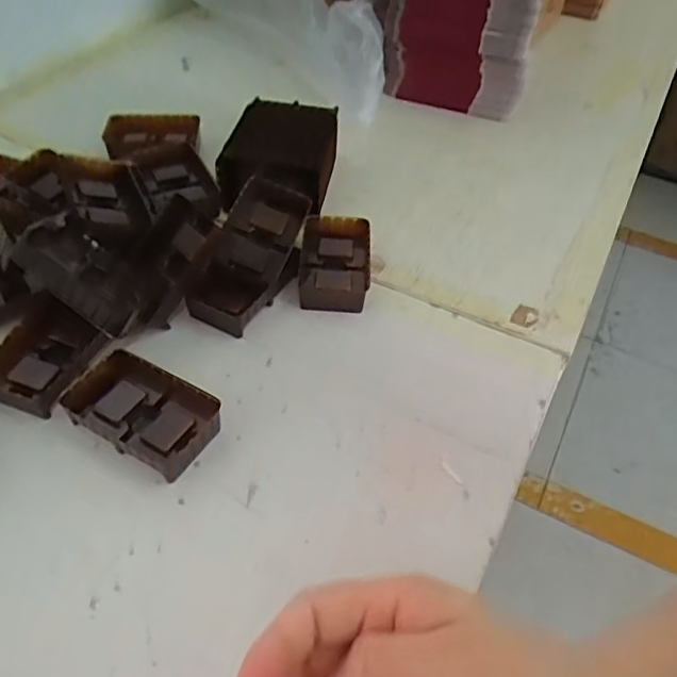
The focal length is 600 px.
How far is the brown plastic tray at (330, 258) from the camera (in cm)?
51.9
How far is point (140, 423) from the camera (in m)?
0.39
